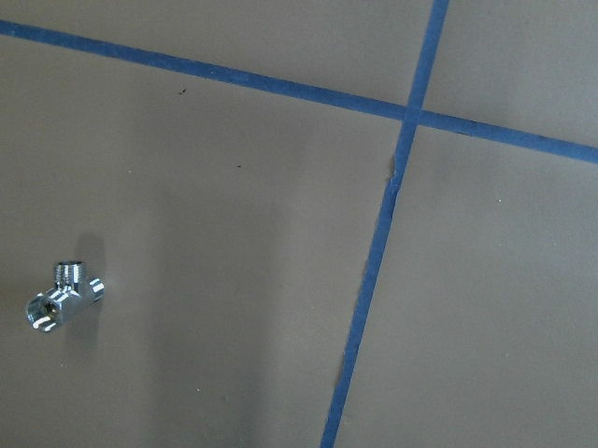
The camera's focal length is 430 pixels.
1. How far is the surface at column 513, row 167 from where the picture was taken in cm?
29.0
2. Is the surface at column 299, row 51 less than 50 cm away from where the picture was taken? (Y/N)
Y.
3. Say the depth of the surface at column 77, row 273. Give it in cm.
28.6
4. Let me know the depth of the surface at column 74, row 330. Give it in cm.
32.5
